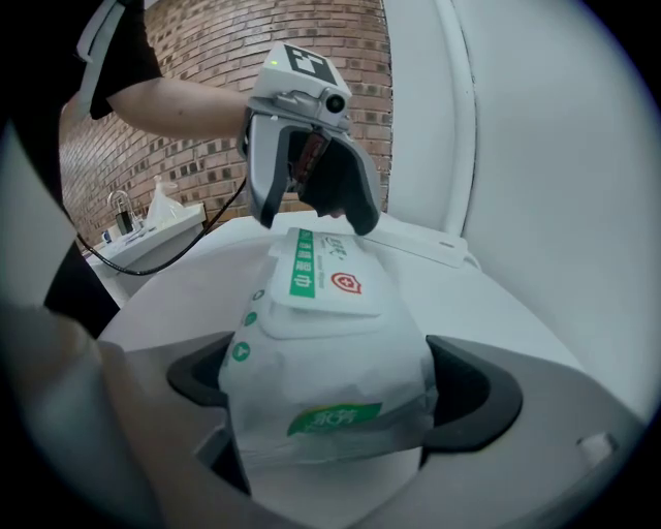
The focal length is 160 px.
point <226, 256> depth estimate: 267 mm
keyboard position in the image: not visible
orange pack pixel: not in the image
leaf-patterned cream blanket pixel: not in view
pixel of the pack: <327, 386>
